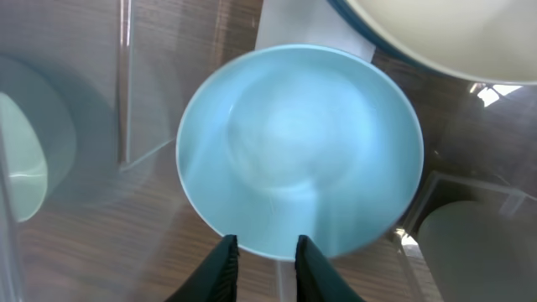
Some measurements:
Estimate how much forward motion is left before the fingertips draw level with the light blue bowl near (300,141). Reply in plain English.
0.099 metres forward.
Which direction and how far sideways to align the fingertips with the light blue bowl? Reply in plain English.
0.022 metres to the right to line up with the light blue bowl.
